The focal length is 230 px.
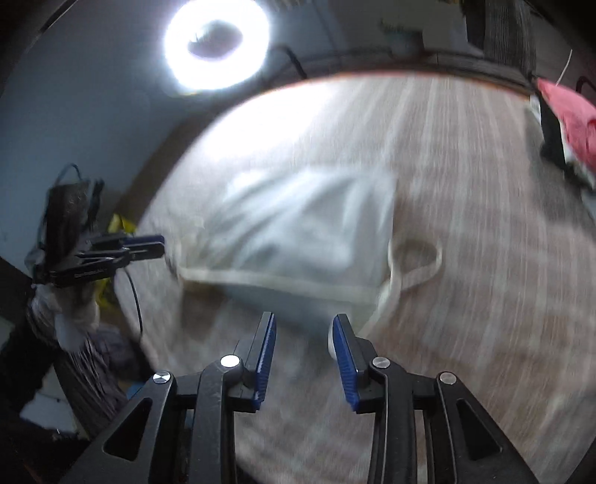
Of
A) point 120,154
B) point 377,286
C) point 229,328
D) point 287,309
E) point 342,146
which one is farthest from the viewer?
point 120,154

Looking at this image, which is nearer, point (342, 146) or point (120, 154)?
point (342, 146)

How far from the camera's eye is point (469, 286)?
0.446ft

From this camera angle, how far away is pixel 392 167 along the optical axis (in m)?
0.220

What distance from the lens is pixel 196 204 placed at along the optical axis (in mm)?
376

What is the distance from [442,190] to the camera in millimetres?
182

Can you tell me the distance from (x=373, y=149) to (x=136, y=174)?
265.4cm

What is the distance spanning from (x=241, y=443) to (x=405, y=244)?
23.3 centimetres

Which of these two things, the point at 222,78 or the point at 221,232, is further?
the point at 222,78

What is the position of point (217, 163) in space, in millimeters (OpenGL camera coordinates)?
(-166, 188, -413)

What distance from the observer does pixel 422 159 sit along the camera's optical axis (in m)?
0.208

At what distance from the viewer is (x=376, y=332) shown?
158 millimetres

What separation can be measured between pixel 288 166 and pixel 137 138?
8.360ft

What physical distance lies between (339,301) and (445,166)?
0.582 ft

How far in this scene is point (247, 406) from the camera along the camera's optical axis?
6.5cm

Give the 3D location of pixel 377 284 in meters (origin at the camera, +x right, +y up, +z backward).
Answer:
(0.055, -0.019, -0.156)

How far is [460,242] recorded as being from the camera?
0.506 ft

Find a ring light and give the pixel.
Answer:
[216, 44]
